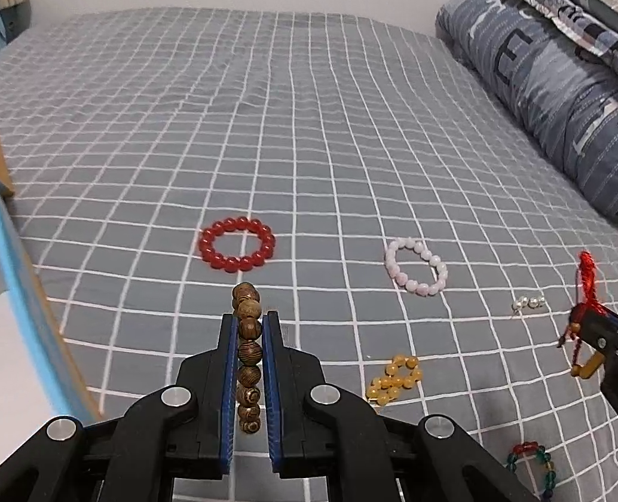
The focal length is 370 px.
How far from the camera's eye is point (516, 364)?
1.010 feet

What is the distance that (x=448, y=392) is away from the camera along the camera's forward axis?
0.918 feet

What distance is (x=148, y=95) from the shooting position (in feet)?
1.975

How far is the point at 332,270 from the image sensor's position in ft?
1.164

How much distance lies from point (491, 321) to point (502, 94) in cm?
74.6

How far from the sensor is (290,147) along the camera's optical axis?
1.707ft

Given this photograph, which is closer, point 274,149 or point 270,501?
point 270,501

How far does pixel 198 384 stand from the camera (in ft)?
0.271

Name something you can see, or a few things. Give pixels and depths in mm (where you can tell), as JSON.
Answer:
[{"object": "bed", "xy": [310, 134], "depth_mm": 560}, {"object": "wooden bead bracelet", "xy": [247, 355]}]

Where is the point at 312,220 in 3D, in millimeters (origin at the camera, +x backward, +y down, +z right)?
(-405, -33, 5)

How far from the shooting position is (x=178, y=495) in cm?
19.2

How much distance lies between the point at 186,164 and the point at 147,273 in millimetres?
194

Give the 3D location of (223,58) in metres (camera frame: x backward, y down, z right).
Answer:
(-0.768, -0.457, -0.189)

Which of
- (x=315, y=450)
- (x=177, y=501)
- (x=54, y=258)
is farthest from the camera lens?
(x=54, y=258)

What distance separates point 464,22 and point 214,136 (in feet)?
2.853

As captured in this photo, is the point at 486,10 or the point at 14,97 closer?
the point at 14,97

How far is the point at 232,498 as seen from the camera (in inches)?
7.80

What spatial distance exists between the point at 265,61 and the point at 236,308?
0.802 m
